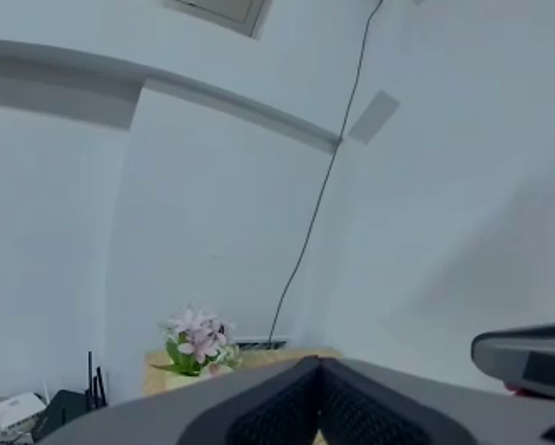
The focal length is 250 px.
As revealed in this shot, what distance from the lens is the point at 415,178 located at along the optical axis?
2.222 ft

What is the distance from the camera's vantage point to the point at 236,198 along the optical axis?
79.8 cm

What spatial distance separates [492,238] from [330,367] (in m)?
0.592

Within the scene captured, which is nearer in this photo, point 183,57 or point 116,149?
point 183,57

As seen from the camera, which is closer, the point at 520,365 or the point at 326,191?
the point at 520,365

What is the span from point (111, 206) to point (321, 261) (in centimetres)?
73.7

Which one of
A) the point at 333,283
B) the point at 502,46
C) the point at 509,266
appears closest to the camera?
the point at 509,266

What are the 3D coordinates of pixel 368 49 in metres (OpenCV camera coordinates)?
(0.329, -0.672, 0.822)

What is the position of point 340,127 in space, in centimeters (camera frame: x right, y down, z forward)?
(21.5, -33.7, 84.3)

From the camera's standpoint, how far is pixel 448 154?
0.589m

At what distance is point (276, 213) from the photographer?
85.3 cm

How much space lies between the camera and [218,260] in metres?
0.800

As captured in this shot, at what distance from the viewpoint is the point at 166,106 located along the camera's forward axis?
2.243ft

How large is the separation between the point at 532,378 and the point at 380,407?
4.75 inches

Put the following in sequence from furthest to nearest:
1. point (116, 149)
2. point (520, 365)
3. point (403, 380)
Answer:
point (116, 149) > point (520, 365) > point (403, 380)

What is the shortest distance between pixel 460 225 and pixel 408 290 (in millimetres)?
232

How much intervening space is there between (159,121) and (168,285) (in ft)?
1.586

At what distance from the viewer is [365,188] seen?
856mm

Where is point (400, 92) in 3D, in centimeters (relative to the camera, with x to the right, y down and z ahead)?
(41.7, -46.3, 76.6)

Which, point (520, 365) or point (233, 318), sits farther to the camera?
point (233, 318)

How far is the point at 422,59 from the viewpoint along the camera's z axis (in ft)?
2.302

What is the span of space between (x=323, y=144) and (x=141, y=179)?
1.992ft

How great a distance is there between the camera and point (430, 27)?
67.8 cm
